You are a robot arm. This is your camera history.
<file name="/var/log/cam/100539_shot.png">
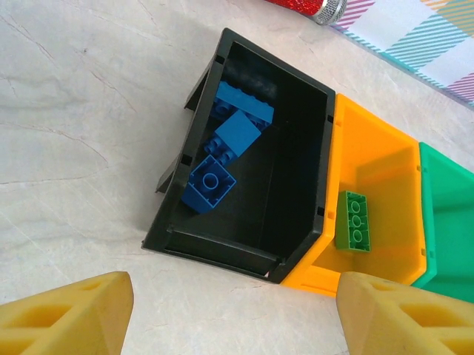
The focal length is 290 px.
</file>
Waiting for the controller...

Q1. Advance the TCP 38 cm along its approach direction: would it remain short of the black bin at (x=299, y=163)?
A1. No

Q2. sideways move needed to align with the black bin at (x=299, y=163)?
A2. 6.2 cm right

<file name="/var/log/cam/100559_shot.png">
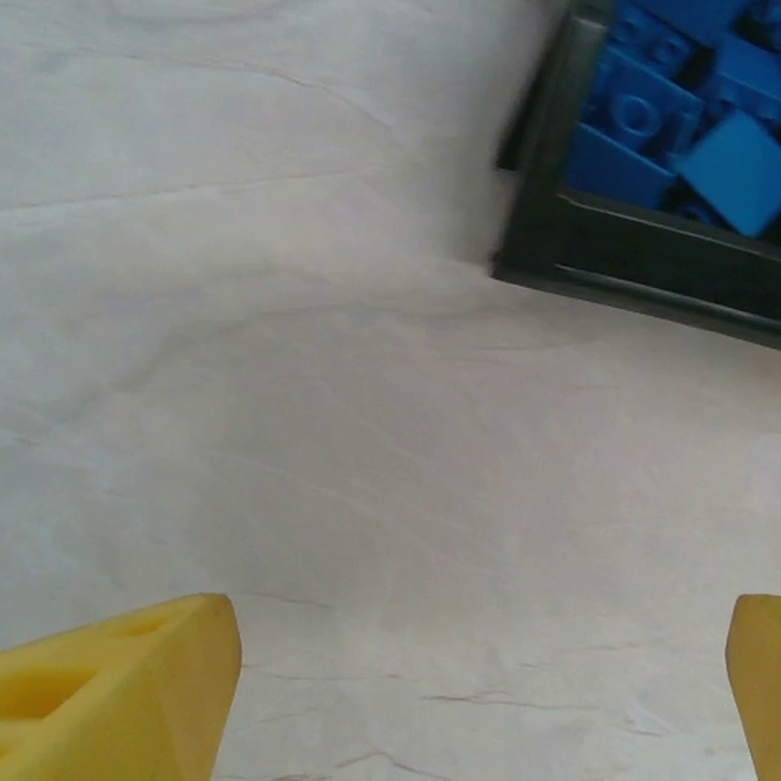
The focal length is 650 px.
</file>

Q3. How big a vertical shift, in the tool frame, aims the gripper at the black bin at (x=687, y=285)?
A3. 1.9 cm up

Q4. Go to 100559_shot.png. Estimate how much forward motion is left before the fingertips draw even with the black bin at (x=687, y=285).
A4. 10.5 cm

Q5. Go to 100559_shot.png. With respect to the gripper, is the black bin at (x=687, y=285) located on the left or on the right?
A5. Right

